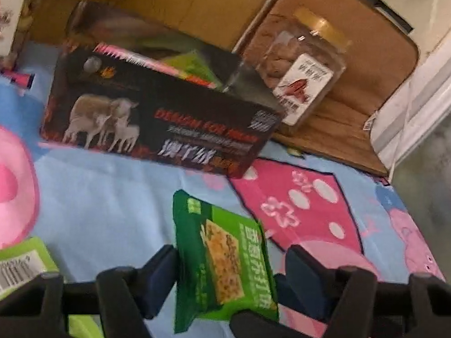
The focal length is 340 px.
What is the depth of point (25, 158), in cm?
20.7
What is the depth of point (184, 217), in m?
0.157
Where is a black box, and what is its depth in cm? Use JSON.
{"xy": [112, 99], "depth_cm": 22.8}
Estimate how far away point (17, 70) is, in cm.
26.6
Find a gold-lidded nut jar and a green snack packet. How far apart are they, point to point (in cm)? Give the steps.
Gold-lidded nut jar: pixel (303, 63), depth ≈ 40.8 cm
Green snack packet: pixel (225, 273), depth ≈ 15.1 cm
Gap in the image plane ≈ 20.8 cm
Depth gap = 40.8 - 15.1 = 25.7 cm
Distance = √(gap in the image plane² + depth gap²) = √(20.8² + 25.7²) = 33.1 cm
